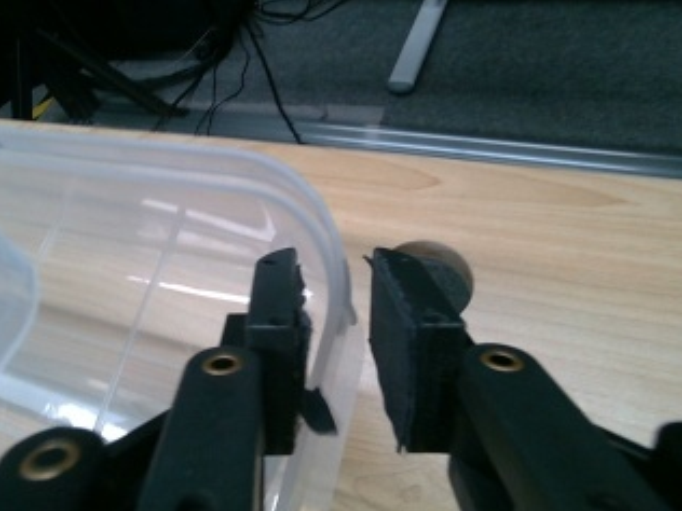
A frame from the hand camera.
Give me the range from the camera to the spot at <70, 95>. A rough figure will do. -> 135 cm
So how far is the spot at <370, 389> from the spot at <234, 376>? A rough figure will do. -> 16 cm
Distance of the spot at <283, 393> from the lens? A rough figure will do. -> 8 cm
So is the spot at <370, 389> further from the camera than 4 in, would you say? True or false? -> True
